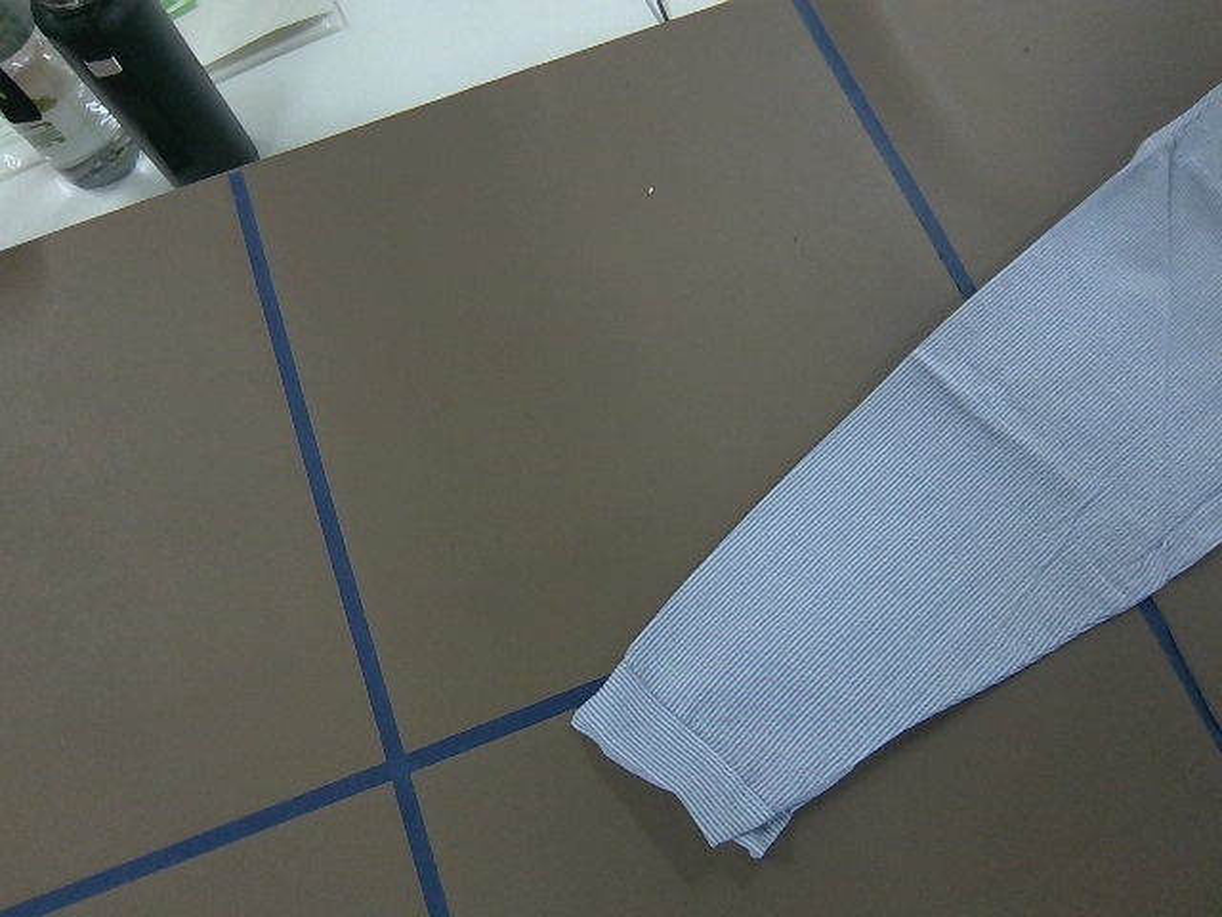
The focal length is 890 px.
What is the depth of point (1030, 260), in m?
0.54
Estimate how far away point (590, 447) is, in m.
0.52
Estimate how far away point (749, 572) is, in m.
0.49
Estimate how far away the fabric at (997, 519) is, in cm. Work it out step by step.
Actual size ~ 17.0 cm
Opposite edges: (880, 388), (1093, 625)
Apparent size = sqrt((1093 - 880)**2 + (625 - 388)**2) = 319 px
Distance from the camera = focal length * actual size / apparent size = 890 * 17.0 / 319 = 47.4 cm
